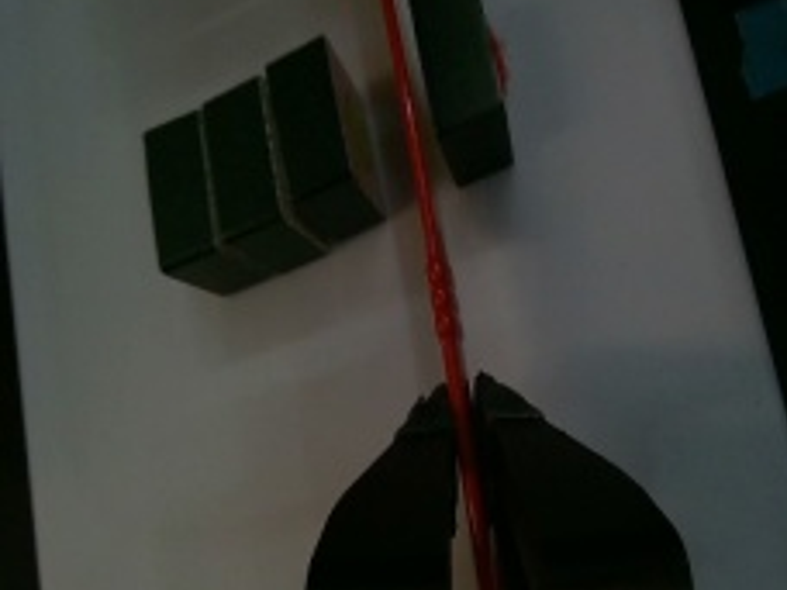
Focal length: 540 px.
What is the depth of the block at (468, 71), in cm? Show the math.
Real span ≈ 2.0 cm
Edge pixels: (424, 81), (495, 66)
Span in the image = √((495 - 424)² + (81 - 66)²) = 73 px
Distance = focal length × real span / span in the image = 540 × 2.0 / 73 = 14.8 cm
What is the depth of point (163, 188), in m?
0.171
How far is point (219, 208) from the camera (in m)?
0.166
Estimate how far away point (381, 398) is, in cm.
18.7
